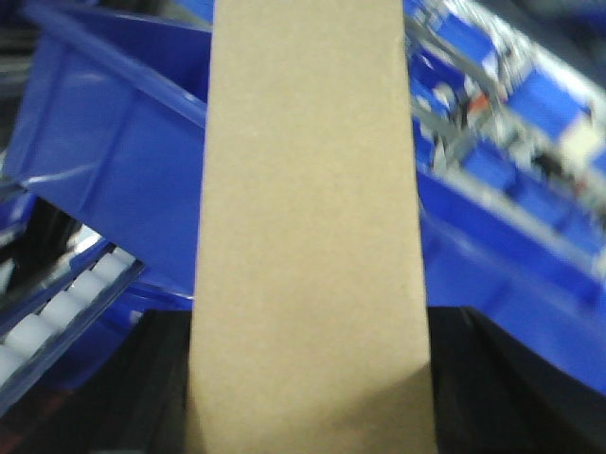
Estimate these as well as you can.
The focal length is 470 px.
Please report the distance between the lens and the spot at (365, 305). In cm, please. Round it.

about 9 centimetres

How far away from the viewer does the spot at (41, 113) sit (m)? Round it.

about 0.41 metres

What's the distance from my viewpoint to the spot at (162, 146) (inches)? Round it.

about 16 inches

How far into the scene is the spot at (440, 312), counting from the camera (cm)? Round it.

about 10 centimetres

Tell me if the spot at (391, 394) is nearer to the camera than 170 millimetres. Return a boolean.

true

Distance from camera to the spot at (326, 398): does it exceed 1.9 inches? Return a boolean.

true

